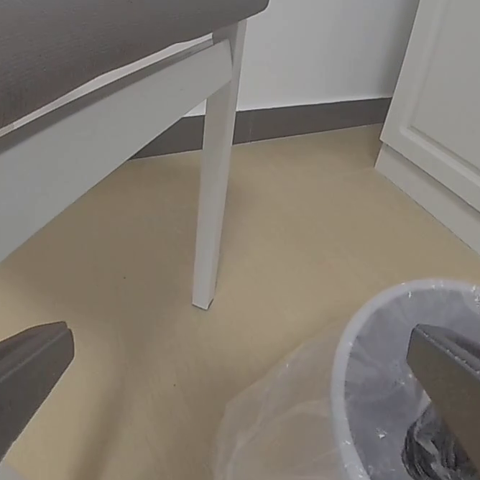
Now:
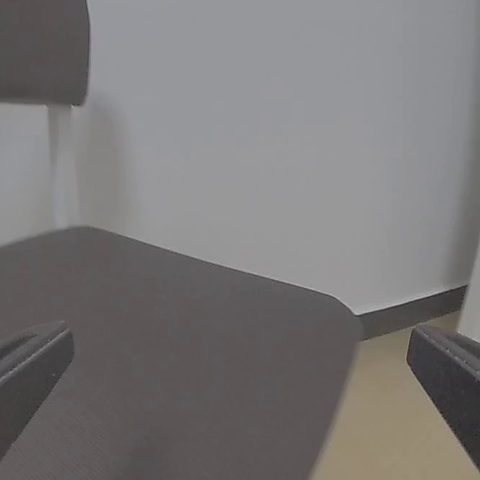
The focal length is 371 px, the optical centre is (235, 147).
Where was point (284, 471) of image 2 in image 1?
[164, 13]
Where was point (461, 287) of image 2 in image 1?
[386, 98]
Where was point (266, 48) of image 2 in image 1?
out of view
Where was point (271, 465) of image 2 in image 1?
[150, 7]
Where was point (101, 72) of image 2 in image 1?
out of view
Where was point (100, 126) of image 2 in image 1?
out of view
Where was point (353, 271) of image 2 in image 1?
[285, 61]
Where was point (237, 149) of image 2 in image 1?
out of view
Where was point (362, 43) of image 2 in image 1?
out of view
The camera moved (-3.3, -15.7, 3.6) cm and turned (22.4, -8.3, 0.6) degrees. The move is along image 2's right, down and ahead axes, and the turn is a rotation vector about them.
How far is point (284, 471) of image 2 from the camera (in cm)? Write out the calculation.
Match in image 1: (164, 13)
Lens distortion: too large to triangulate
Depth by eye ≈ 15.0 cm
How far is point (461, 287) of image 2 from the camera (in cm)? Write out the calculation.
Match in image 1: (386, 98)
Lens distortion: too large to triangulate
Depth by eye ≈ 100.3 cm
